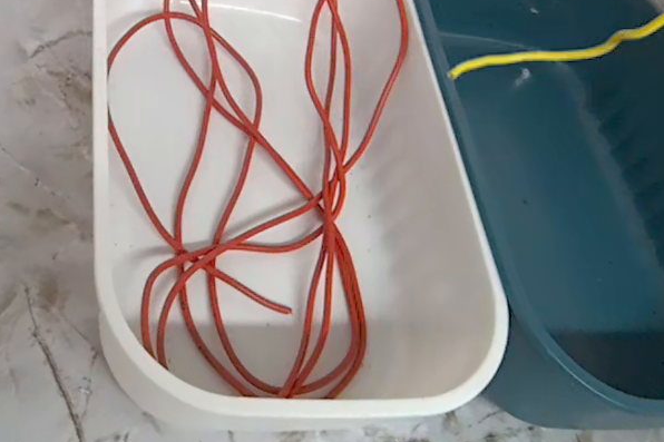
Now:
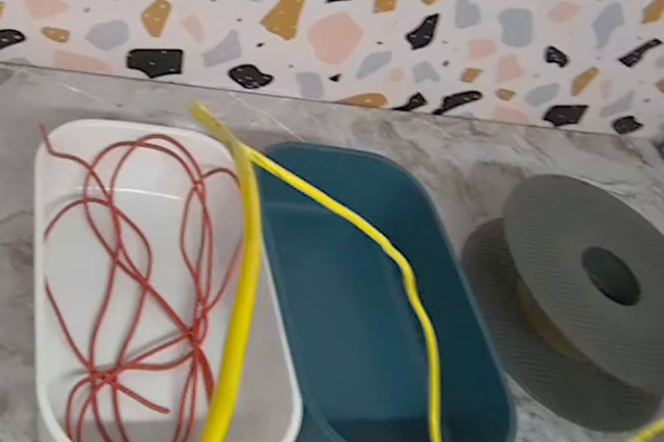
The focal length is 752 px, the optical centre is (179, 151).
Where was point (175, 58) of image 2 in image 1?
out of view
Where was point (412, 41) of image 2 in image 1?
out of view
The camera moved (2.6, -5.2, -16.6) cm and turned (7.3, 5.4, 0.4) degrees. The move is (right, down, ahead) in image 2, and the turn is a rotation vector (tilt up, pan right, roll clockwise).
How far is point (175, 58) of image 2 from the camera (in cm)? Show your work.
Match in image 1: out of view, so can't triangulate
Depth ≈ 71.7 cm
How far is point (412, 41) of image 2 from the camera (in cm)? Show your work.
Match in image 1: out of view, so can't triangulate
Depth ≈ 75.4 cm
